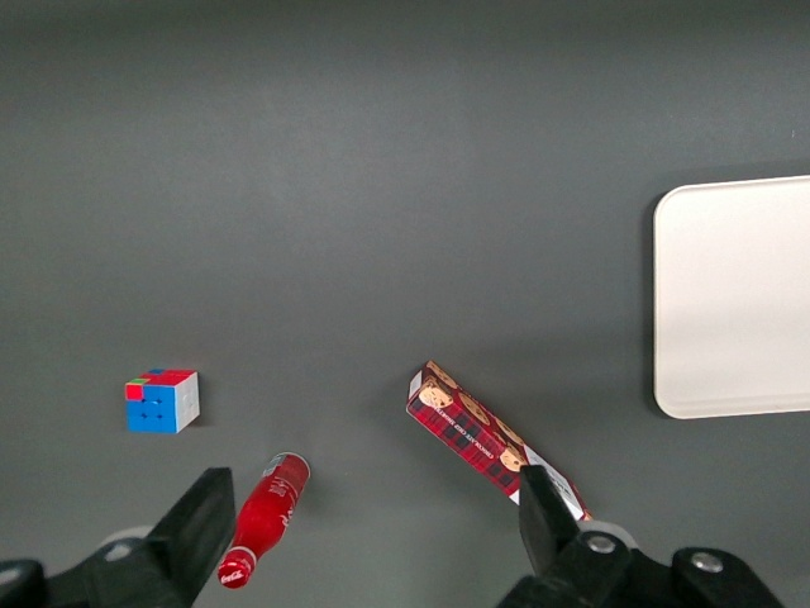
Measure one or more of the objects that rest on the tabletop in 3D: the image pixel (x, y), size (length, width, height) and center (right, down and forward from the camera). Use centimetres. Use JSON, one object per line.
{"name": "rubik's cube", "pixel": [160, 400], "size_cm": [6.3, 6.0, 5.8], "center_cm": [-27.1, 10.6, 56.1]}

